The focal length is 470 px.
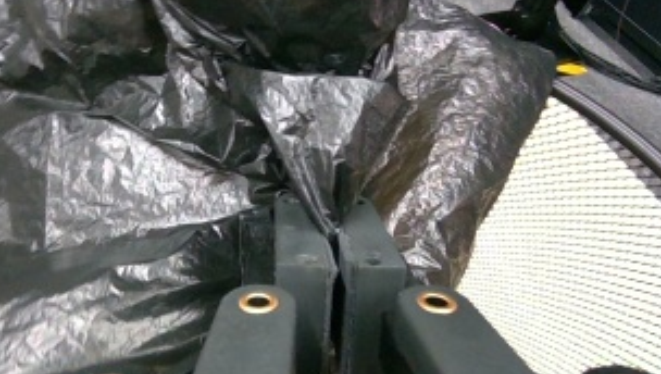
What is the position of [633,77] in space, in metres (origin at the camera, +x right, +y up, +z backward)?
(0.978, 0.357, -1.656)

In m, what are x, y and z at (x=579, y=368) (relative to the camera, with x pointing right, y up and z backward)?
(0.202, -0.149, -0.407)

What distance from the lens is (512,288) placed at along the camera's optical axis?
44.1cm

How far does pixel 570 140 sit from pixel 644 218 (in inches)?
4.34

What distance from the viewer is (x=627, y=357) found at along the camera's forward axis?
1.369ft

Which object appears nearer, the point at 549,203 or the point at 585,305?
the point at 585,305

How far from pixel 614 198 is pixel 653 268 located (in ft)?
0.26

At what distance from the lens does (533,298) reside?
1.435 feet

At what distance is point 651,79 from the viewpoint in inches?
65.24

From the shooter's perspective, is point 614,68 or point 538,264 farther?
point 614,68

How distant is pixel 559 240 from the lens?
47.9 cm

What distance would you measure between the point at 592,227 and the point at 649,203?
7.7 cm

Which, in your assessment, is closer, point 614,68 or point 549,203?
point 549,203

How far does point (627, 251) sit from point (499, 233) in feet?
0.40

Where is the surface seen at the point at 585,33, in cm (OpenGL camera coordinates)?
(87.6, 53.1, -174.7)

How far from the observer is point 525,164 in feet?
1.75

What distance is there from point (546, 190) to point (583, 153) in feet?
0.26

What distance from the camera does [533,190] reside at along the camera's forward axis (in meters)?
0.51

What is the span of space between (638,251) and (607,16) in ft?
4.88

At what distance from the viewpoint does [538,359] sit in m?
0.41

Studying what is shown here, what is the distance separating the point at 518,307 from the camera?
43.0 cm

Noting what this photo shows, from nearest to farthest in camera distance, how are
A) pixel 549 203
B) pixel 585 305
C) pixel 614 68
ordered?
1. pixel 585 305
2. pixel 549 203
3. pixel 614 68

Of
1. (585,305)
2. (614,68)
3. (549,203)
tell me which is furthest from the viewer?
(614,68)
